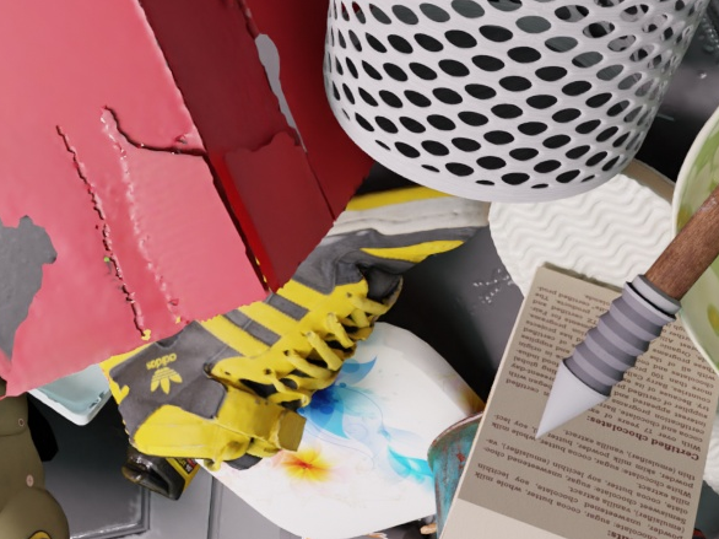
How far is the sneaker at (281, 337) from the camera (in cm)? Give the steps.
Edges: (129, 440), (487, 204)
True size across the line of sight ≈ 22.5 cm
Size in the image = √((487 − 129)² + (440 − 204)²) = 429 px
Focal length ≈ 1130 px
Distance from the camera = focal length × true size ÷ size in the image = 1130 × 22.5 ÷ 429 = 59.3 cm
